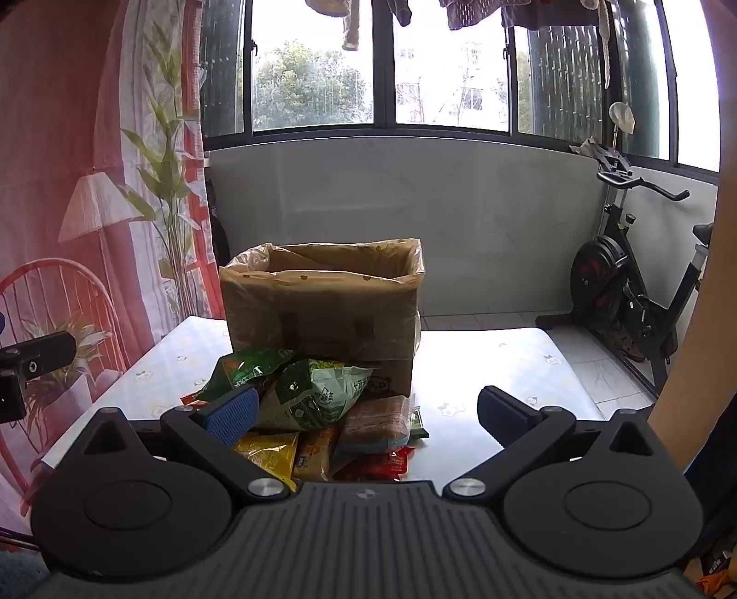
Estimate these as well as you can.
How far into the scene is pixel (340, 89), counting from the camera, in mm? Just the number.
1560
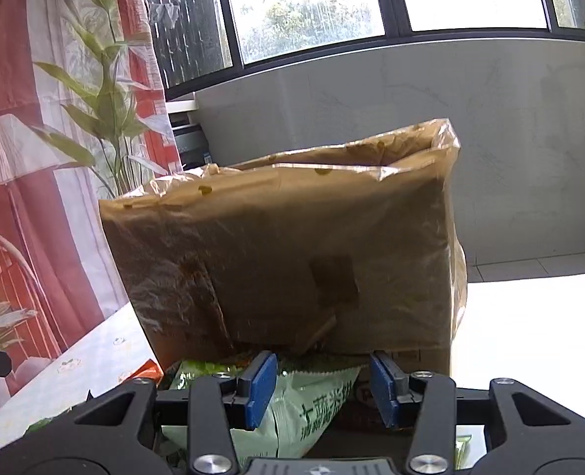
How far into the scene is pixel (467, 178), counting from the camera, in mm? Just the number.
1389
